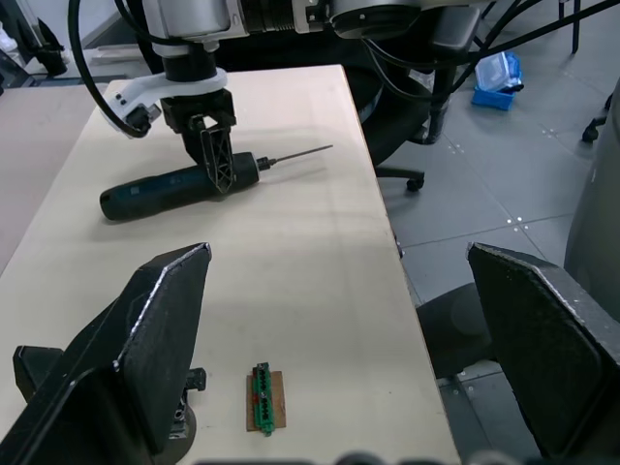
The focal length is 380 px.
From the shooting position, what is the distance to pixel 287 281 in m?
0.345

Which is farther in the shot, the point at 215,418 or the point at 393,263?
the point at 393,263

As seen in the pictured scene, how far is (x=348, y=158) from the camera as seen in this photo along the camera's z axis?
45.7 cm

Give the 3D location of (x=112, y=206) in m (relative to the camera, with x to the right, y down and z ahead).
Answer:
(-0.192, -0.023, 0.378)

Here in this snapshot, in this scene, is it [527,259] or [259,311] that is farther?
[259,311]

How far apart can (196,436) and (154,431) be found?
22.9 centimetres

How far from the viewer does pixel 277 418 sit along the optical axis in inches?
10.37

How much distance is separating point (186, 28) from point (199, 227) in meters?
0.182

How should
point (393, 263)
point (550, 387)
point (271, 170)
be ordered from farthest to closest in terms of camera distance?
1. point (271, 170)
2. point (393, 263)
3. point (550, 387)

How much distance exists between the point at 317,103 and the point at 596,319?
0.525 metres

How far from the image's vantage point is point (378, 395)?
0.272m

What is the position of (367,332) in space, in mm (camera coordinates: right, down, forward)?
(50, 83, 307)

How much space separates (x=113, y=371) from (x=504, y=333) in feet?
0.259

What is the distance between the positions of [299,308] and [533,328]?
26.1cm

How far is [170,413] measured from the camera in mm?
72

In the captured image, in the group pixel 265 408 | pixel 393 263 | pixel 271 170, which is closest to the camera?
pixel 265 408

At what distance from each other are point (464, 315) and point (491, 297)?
0.399 meters

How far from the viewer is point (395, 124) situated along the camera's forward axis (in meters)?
0.892

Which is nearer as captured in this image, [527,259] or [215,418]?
[527,259]

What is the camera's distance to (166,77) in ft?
1.130

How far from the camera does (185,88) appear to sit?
34.0 cm

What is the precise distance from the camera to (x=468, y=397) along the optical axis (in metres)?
0.871

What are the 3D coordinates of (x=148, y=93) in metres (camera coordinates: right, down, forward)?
(-0.140, -0.121, 0.338)
